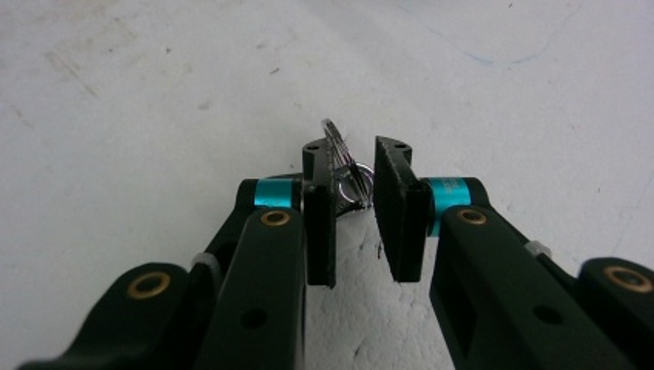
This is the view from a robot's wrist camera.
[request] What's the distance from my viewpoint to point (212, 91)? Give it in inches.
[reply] about 5.2 inches
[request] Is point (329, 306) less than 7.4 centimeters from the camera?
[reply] nope
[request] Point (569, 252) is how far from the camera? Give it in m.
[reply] about 0.126 meters
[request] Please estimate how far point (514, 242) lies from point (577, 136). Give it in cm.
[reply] about 11.8 centimeters
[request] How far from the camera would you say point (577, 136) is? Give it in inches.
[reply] about 5.9 inches
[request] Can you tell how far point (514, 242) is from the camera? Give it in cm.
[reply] about 6.5 centimeters
